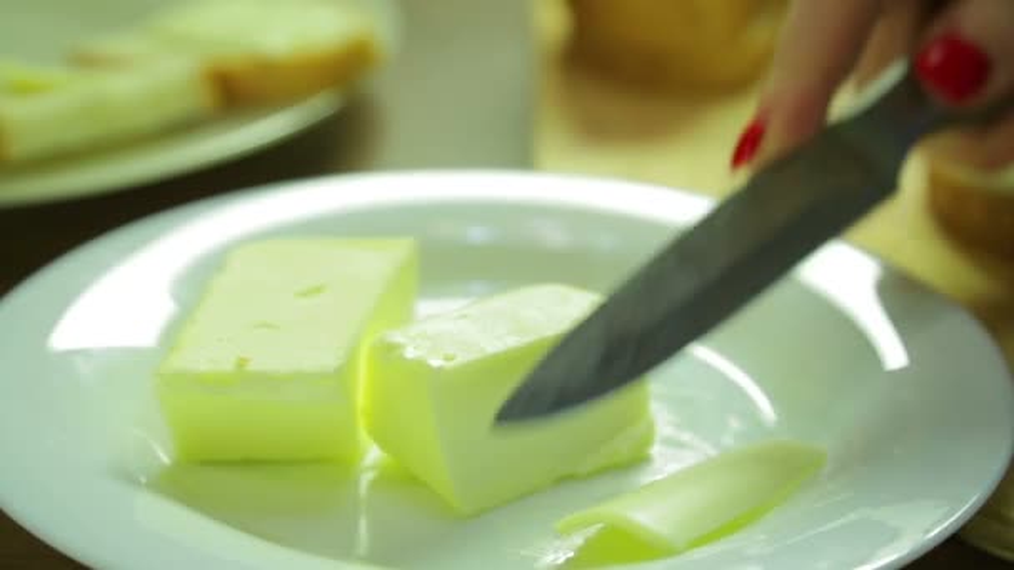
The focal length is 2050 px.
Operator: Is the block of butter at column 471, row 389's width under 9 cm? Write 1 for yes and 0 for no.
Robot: 1
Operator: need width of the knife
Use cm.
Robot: 1.9 cm.
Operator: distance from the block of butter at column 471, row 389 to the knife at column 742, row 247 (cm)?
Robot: 6.6 cm.
